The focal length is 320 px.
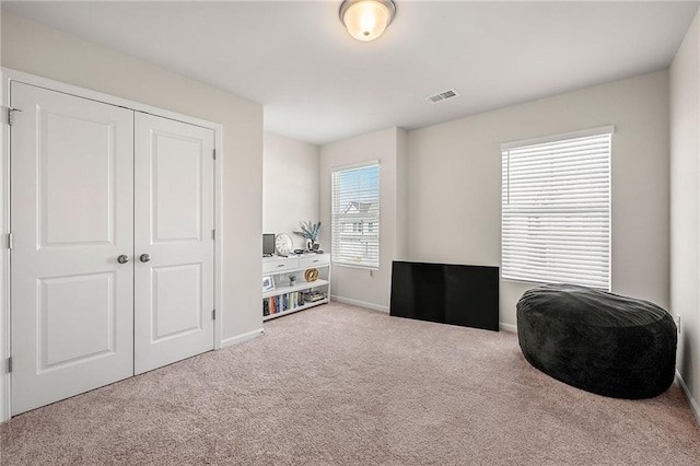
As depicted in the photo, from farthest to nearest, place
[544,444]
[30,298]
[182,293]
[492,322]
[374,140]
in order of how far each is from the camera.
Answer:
[374,140]
[492,322]
[182,293]
[30,298]
[544,444]

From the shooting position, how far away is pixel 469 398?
2.19 metres

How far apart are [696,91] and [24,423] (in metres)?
4.71

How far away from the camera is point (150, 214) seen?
8.61 feet

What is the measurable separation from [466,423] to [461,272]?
7.25ft

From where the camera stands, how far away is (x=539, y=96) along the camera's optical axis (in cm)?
331

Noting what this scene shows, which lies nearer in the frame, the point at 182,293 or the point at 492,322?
the point at 182,293

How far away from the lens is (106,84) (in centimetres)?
239

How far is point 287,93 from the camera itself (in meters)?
3.19

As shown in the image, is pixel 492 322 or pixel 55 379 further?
pixel 492 322

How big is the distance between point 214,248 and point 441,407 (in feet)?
7.77

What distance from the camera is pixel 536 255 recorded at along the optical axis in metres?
3.43

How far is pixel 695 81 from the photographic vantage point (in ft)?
6.77

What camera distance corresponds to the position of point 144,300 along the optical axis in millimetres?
2600

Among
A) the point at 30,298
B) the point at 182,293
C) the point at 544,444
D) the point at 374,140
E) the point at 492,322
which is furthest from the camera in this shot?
the point at 374,140

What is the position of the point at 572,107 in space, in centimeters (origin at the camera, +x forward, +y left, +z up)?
(318, -224, 126)

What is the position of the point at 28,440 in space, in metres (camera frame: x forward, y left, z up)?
(1.77, 1.80, -1.16)

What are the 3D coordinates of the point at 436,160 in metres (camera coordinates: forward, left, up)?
(4.22, -1.16, 0.97)

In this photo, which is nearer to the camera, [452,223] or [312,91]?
[312,91]

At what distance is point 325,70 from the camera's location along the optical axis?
2732 millimetres

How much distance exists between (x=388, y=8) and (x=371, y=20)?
0.14 metres

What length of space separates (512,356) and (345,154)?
11.3 feet

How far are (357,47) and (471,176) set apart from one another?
7.28 ft
